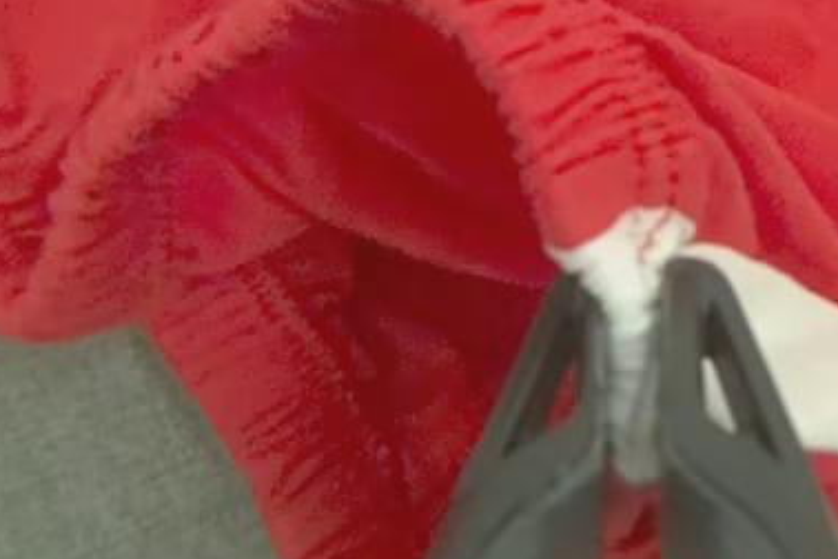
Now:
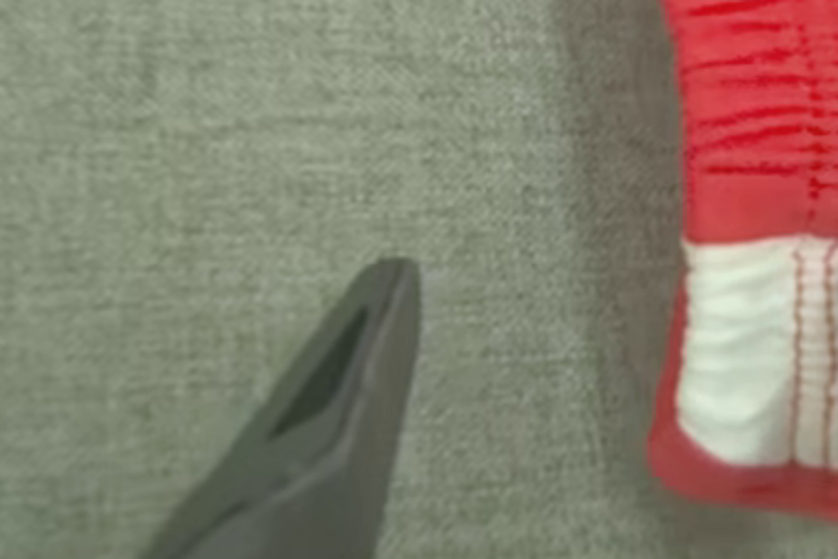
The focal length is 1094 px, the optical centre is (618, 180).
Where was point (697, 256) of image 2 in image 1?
moved
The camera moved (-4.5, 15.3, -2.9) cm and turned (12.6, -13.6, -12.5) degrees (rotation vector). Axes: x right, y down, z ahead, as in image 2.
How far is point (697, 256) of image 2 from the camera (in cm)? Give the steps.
Same point in image 1: it moved, so can't triangulate
Estimated depth ~ 11.1 cm
